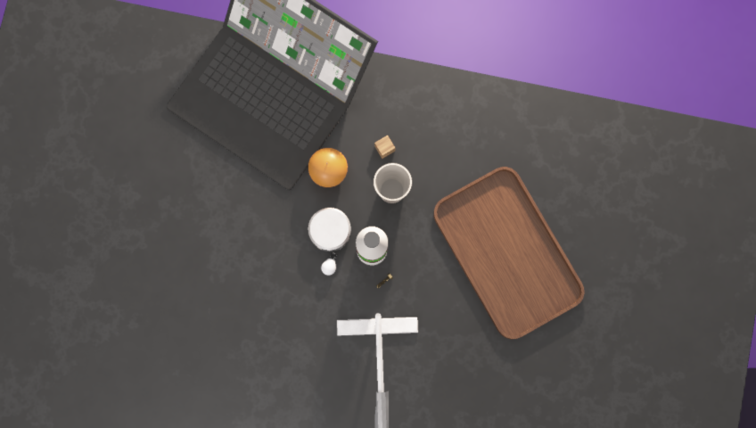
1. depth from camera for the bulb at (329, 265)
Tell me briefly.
The camera is 2.16 m from the bulb at (329, 265).
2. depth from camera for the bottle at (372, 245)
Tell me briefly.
The camera is 2.02 m from the bottle at (372, 245).
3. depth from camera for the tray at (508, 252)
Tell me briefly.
The camera is 2.19 m from the tray at (508, 252).
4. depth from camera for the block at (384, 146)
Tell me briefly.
The camera is 2.20 m from the block at (384, 146).
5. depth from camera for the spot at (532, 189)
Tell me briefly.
The camera is 2.21 m from the spot at (532, 189).
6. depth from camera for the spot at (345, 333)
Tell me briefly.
The camera is 2.16 m from the spot at (345, 333).
